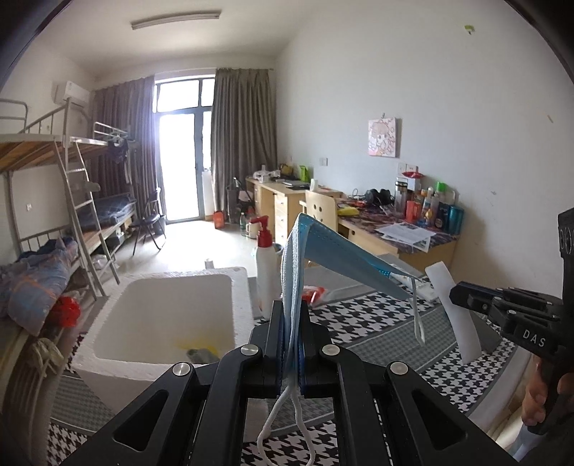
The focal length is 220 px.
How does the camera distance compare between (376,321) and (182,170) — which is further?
(182,170)

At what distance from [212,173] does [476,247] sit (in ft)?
11.883

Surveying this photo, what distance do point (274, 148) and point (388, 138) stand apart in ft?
8.581

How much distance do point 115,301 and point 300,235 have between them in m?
0.233

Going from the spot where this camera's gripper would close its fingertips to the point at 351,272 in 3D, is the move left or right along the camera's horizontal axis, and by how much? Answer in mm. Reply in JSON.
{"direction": "right", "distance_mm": 43}

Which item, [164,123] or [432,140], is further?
[164,123]

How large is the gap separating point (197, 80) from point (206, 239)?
2.881 metres

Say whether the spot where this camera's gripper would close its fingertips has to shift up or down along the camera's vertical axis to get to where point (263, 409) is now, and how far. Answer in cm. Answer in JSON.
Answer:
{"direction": "down", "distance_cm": 10.8}

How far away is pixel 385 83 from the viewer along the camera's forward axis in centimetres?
118.5

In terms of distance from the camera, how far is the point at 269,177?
9.416 ft

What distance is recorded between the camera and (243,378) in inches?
2.64

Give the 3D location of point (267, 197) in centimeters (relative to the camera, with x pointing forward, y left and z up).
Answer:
(261.3, 26.3, 62.8)

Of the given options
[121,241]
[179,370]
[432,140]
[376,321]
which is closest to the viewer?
[179,370]

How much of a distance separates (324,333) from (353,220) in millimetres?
1072

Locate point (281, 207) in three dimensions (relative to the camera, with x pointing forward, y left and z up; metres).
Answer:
(2.038, 0.073, 0.395)

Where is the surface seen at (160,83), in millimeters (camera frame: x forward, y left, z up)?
(2529, 2225, 2889)

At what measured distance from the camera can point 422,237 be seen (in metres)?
0.883

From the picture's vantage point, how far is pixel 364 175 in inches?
66.40

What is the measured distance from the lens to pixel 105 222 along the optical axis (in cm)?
211.5

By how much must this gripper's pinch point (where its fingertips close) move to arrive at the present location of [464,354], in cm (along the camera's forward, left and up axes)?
(0.3, -15.7, -5.9)

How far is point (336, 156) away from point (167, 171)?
112.29 inches

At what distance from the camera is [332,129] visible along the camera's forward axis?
6.518ft

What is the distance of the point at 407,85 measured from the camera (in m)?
1.017

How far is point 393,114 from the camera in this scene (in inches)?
48.51

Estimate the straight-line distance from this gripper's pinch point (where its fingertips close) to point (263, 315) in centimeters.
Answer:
30.9

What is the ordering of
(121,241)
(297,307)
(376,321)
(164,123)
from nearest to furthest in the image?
(297,307), (376,321), (121,241), (164,123)

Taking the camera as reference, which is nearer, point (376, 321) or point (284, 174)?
point (376, 321)
